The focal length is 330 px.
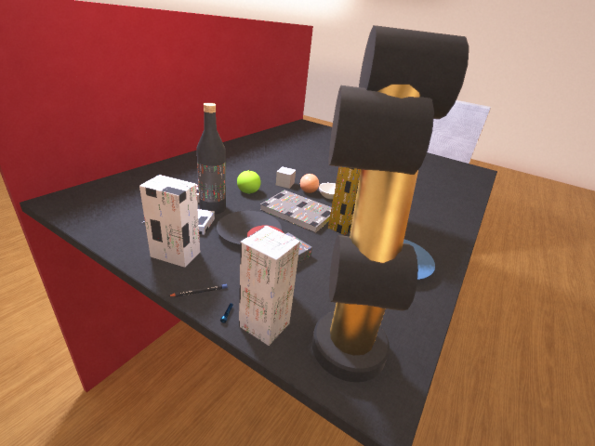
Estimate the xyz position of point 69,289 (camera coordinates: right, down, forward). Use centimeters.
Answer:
(-77.7, 22.6, 113.3)

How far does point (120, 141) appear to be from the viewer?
1.098 m

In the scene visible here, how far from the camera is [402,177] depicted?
1.452ft

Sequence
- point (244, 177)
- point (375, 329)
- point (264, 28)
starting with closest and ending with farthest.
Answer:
point (375, 329) → point (244, 177) → point (264, 28)

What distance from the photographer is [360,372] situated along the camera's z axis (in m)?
0.539

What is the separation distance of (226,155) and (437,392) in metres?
1.420

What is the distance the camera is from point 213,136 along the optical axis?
0.868 meters

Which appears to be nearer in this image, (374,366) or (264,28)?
(374,366)

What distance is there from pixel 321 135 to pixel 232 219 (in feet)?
3.290

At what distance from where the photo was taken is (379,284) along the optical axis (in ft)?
1.535

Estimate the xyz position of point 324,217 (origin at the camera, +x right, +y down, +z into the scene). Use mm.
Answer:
(81, -15, 979)

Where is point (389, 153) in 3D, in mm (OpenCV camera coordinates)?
(112, -85, 409)

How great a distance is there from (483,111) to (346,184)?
1.469 meters

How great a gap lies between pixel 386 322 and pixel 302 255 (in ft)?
0.815

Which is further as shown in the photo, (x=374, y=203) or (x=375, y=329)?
(x=375, y=329)

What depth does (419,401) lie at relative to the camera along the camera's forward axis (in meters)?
0.540

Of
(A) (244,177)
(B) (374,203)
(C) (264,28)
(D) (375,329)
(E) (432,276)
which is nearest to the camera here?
(B) (374,203)

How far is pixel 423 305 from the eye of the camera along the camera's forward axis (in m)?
0.734

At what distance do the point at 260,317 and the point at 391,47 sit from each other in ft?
1.480

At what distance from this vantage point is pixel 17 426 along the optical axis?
1.229 meters

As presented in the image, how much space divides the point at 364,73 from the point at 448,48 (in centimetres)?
10.4

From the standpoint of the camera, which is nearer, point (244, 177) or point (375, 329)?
point (375, 329)

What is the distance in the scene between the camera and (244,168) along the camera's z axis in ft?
4.194
